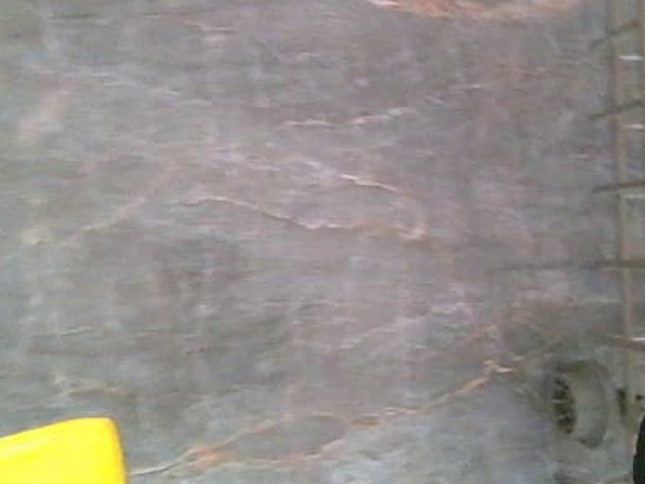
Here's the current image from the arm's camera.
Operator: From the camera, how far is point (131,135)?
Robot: about 26.8 centimetres
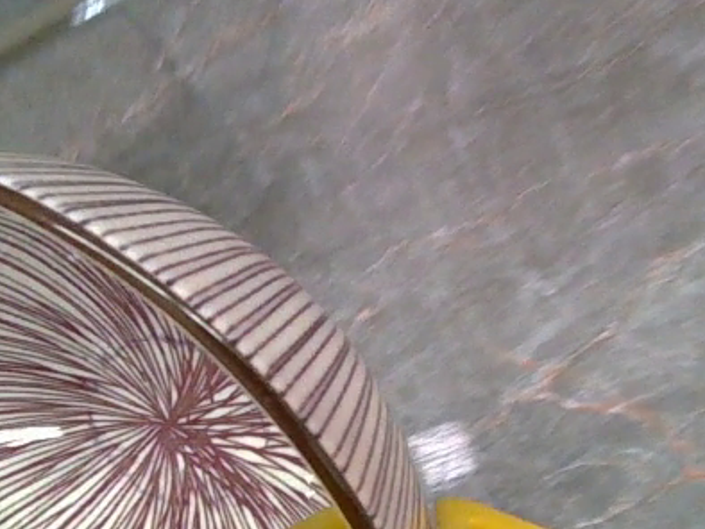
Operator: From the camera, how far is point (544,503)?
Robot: about 23.8 centimetres
